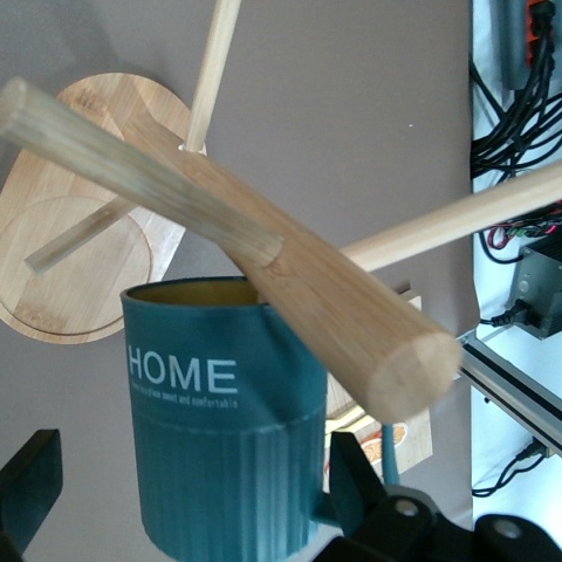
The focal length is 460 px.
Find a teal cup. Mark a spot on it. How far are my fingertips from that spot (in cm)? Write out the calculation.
Where the fingertips would meet: at (195, 457), depth ~ 16.4 cm
Teal cup: at (228, 389), depth ~ 14.2 cm
Forward = object depth - fingertip depth = 14.2 - 16.4 = -2.2 cm
Right of the fingertips ~ 1.2 cm
Down from the fingertips ~ -3.0 cm
Distance = sqrt(forward**2 + right**2 + down**2) = sqrt((-2.2)**2 + 1.2**2 + (-3.0)**2) = 3.9 cm
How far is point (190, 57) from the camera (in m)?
0.320
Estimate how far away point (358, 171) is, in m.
0.417
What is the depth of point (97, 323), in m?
0.382
